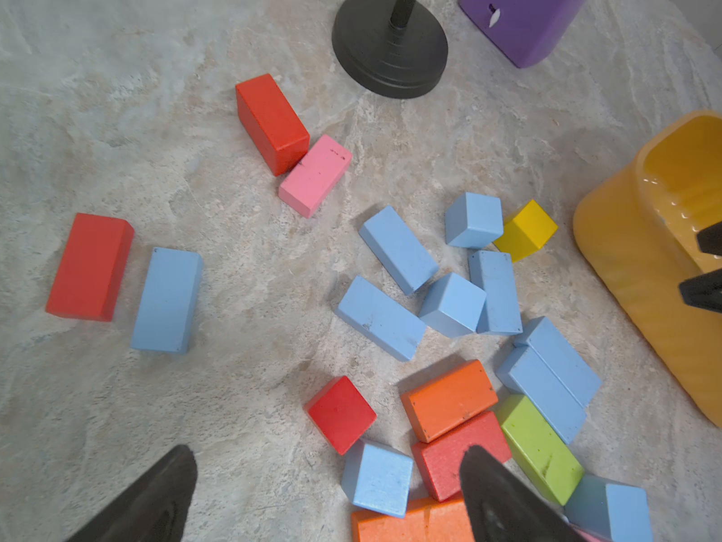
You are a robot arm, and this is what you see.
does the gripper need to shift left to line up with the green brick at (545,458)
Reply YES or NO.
NO.
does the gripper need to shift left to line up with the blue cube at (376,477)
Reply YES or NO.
NO.
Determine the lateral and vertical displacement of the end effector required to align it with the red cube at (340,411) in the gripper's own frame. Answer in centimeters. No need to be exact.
1 centimeter right; 5 centimeters down.
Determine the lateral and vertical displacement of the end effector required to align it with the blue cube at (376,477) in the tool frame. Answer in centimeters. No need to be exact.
2 centimeters right; 7 centimeters down.
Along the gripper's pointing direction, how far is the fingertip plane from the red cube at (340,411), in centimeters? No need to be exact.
6 centimeters.
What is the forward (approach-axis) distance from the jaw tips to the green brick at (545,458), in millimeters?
64 millimeters.
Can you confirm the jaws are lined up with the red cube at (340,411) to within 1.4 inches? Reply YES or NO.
NO.
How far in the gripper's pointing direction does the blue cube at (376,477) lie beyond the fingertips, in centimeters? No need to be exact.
4 centimeters.
